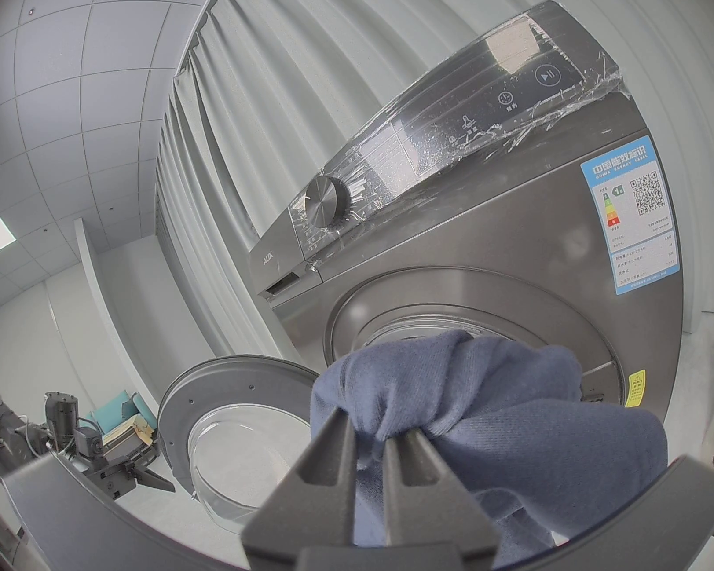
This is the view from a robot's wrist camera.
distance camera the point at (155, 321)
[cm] 313.6 cm
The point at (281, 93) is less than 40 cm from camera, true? no
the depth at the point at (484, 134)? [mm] 136 mm
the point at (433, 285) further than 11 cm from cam yes
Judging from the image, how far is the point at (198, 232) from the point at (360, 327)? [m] 1.770 m
